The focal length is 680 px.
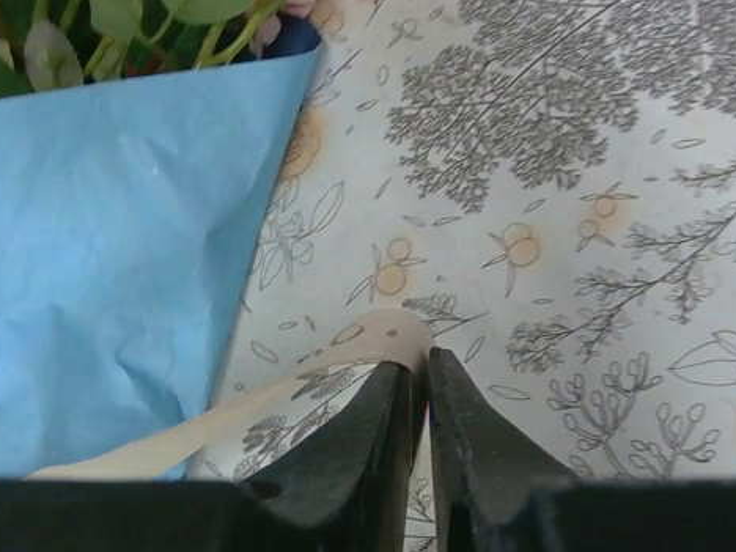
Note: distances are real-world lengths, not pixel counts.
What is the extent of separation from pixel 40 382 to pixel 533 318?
15.7 centimetres

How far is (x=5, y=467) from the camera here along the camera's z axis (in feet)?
0.708

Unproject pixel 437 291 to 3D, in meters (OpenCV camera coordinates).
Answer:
(0.025, 0.005, 0.234)

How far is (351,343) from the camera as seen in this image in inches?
9.30

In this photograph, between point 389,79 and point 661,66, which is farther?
point 389,79

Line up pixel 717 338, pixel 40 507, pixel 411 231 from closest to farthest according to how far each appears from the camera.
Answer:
pixel 40 507
pixel 717 338
pixel 411 231

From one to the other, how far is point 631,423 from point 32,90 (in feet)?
0.731

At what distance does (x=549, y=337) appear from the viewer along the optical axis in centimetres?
22.0

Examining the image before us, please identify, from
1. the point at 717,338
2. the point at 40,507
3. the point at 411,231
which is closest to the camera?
the point at 40,507

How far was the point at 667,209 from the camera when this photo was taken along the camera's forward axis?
21.1 centimetres

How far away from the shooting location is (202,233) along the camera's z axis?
0.763ft

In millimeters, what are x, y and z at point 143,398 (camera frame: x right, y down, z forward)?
(-76, 42, 239)

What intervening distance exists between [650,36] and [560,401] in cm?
12.4

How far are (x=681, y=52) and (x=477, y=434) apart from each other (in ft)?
0.575

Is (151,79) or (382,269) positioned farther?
(382,269)

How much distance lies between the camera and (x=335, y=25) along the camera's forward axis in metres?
0.257

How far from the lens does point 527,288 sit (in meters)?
0.224

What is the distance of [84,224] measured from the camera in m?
0.224

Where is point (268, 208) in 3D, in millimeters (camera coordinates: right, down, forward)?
(-37, -25, 259)

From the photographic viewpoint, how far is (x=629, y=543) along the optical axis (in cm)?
3.3

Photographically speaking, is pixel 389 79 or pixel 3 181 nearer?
pixel 3 181

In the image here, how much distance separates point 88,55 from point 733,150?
0.216 meters

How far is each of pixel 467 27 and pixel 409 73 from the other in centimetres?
2.6
